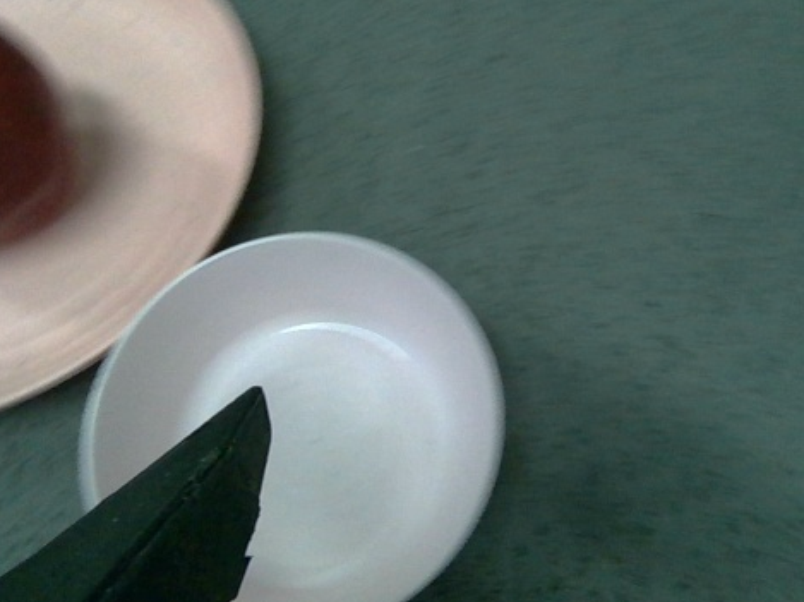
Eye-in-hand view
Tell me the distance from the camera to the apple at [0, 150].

Approx. 0.212 m.

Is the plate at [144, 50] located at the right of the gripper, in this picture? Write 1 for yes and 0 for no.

0

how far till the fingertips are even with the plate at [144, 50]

Approx. 0.231 m.

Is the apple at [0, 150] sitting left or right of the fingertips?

Left.

